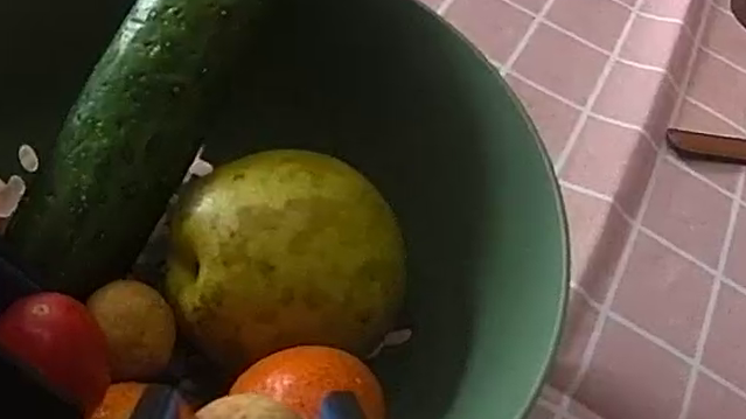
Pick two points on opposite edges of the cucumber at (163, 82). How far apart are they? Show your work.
Actual size: about 3.3 cm
Opposite edges: (106, 50), (213, 110)
Size in the image = sqrt((213 - 106)^2 + (110 - 50)^2) = 123 px
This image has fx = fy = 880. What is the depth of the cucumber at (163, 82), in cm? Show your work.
Distance = focal length * actual size / size in the image = 880 * 3.3 / 123 = 23.6 cm
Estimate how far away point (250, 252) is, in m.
0.209
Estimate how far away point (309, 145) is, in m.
0.265
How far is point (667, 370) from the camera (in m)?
0.263
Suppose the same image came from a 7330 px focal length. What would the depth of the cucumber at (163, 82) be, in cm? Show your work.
Distance = focal length * actual size / size in the image = 7330 * 3.3 / 123 = 196.7 cm
